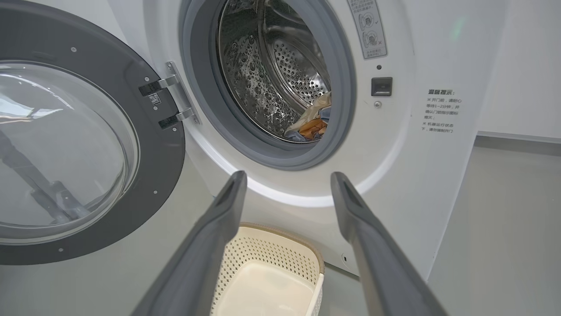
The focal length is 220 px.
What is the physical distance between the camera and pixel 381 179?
0.282 m

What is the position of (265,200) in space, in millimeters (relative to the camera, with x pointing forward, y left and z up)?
(475, 27, -97)

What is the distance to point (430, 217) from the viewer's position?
0.904ft

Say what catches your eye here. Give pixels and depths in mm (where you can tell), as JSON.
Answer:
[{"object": "cream basket", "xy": [267, 281], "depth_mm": 535}, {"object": "clothes", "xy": [313, 123], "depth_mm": 443}, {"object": "white wall", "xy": [521, 66]}, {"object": "white washing machine", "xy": [394, 144], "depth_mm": 249}]

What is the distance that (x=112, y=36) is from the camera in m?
0.337

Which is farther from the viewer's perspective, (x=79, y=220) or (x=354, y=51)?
(x=79, y=220)

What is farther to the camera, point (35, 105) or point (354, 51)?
point (35, 105)

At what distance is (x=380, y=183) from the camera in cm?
28.6

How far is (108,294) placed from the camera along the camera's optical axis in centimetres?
58.7

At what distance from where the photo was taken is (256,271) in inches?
21.98

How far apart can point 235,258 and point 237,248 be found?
0.093 ft

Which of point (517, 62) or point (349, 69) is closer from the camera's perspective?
point (349, 69)

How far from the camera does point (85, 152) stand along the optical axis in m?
0.354

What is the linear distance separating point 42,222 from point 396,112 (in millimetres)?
555

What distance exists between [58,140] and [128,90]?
0.429ft

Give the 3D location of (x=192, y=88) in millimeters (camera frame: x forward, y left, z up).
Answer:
(406, 159, 126)

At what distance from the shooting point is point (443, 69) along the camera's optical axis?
0.594 ft

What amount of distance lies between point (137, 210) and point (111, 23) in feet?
1.158
